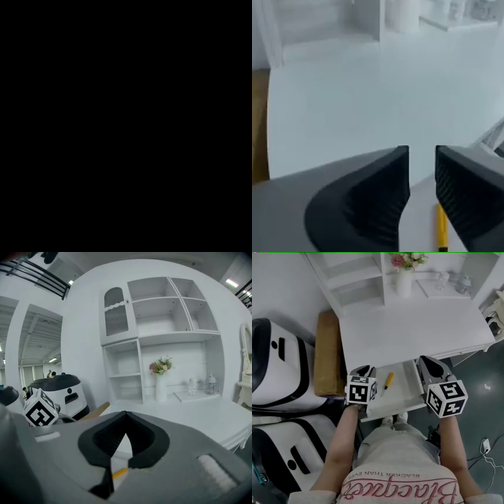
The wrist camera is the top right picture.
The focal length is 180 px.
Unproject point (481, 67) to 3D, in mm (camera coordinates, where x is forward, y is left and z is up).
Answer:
(366, -250, 132)

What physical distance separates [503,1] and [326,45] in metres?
0.813

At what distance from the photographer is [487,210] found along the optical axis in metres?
0.063

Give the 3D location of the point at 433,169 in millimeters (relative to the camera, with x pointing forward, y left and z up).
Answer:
(218, -65, -55)

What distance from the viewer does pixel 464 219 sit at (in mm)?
82

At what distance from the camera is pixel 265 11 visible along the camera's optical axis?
11.57 inches

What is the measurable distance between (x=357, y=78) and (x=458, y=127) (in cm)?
21.2

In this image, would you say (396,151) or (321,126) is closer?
(396,151)

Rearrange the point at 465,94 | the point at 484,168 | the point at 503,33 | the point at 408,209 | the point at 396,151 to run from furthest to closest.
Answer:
the point at 503,33
the point at 408,209
the point at 465,94
the point at 396,151
the point at 484,168

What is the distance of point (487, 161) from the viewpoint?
7.4cm

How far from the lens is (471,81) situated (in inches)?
12.99

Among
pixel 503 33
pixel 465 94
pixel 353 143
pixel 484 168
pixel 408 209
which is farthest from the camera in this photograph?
pixel 503 33

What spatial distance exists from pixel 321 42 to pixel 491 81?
454mm

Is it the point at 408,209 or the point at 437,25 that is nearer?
the point at 408,209

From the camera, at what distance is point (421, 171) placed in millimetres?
218

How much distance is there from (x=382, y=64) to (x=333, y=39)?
200 millimetres

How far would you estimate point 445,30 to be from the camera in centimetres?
54.7

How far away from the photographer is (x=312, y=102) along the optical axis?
1.001 feet

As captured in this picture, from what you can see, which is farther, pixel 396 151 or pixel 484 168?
pixel 396 151

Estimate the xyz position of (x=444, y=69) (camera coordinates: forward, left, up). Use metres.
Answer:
(0.363, -0.148, 0.121)

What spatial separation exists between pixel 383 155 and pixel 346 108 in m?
0.199

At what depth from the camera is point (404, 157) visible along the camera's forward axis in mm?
110

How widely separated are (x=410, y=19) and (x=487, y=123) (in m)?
0.425
